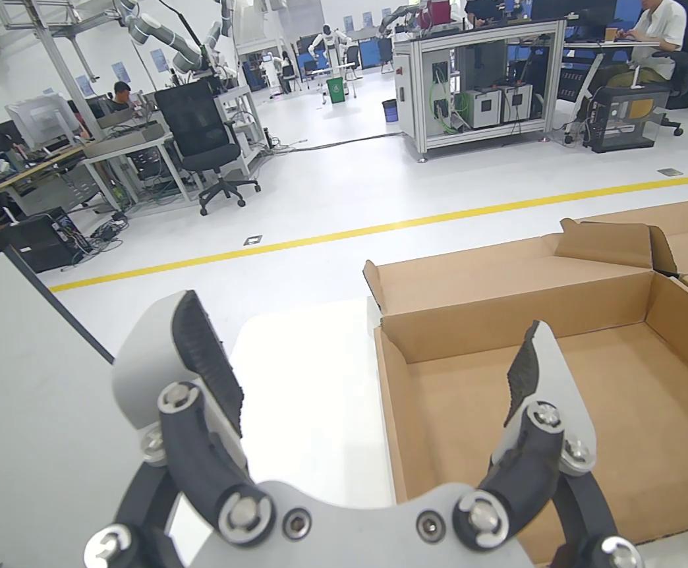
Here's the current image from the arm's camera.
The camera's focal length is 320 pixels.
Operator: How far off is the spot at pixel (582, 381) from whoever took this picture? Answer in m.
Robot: 0.295
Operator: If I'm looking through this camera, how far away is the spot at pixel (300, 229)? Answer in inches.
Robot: 92.0
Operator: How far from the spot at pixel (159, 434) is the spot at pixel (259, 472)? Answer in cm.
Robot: 28.5
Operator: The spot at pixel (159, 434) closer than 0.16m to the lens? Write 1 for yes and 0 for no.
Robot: 1
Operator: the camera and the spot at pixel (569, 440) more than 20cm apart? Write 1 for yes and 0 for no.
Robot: 0
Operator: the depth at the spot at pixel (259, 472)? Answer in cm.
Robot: 31.0
